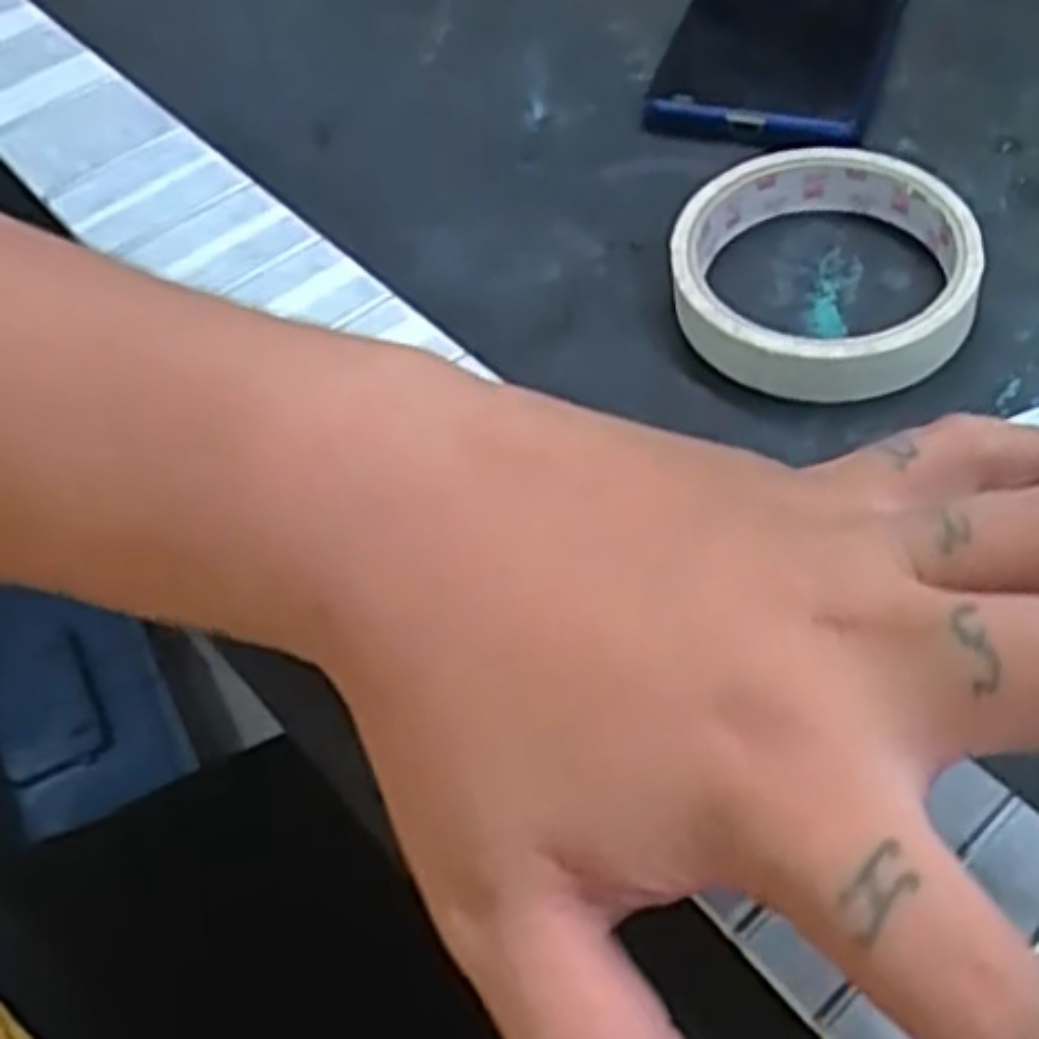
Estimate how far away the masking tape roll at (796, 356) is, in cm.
37.4
